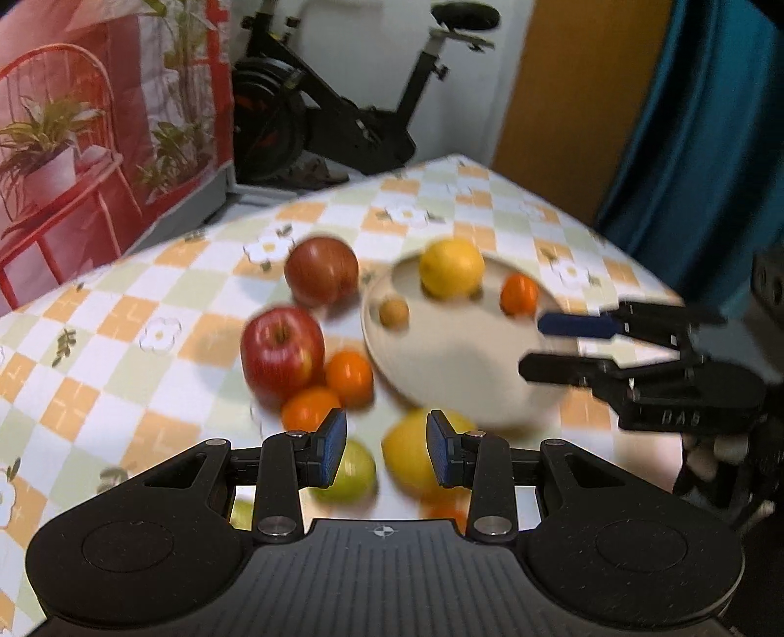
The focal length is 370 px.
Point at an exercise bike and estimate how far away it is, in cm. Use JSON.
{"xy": [276, 125], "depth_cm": 111.5}
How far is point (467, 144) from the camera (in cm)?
131.7
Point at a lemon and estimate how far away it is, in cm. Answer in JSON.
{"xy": [450, 264], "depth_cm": 31.5}
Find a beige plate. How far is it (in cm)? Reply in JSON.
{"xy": [458, 352], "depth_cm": 30.9}
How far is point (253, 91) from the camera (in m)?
1.013
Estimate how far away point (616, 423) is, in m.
0.277
